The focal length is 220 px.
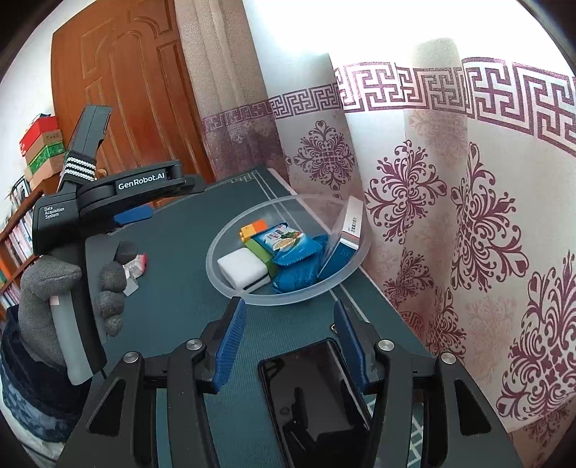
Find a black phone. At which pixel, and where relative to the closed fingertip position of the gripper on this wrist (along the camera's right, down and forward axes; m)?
(317, 400), offset (0.022, 0.090, 0.016)

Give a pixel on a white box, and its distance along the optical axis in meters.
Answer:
(351, 223), 0.234 meters

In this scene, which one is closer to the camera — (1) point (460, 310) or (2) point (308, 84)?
(1) point (460, 310)

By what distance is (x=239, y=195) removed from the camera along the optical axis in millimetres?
532

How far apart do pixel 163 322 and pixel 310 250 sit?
0.220 meters

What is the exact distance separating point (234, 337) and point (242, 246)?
0.869 ft

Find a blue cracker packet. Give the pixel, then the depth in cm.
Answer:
[284, 241], 26.2 cm

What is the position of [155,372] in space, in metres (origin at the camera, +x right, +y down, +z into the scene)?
(-0.050, 0.048, 0.062)

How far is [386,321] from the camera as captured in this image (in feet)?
0.646

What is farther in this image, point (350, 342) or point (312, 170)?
point (312, 170)

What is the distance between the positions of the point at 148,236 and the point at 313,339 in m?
0.484

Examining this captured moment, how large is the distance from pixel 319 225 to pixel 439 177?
0.659 feet

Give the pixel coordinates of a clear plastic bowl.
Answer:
[228,290]

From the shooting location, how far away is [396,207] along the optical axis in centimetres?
21.3

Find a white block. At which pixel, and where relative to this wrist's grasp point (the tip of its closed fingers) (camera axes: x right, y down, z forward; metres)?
(243, 268), offset (-0.056, -0.007, 0.134)

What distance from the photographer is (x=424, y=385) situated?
60 millimetres

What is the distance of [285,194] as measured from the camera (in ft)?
1.547

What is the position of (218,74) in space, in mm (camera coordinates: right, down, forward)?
(-203, -488, 477)

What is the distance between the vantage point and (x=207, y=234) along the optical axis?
415 mm

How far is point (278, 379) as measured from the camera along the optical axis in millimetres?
167

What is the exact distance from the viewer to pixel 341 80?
16.3 centimetres

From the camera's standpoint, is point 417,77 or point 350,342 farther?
point 417,77
